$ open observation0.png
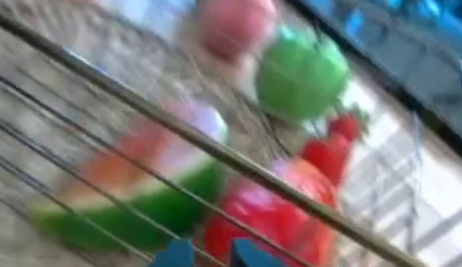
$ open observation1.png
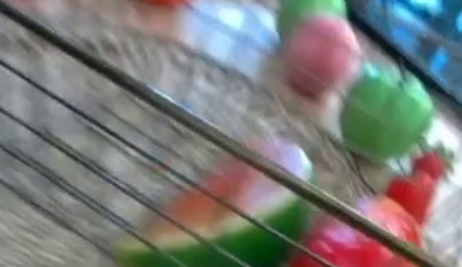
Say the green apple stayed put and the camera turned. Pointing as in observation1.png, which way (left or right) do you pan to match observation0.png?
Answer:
right
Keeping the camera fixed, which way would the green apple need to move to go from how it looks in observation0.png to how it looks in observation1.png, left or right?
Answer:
right
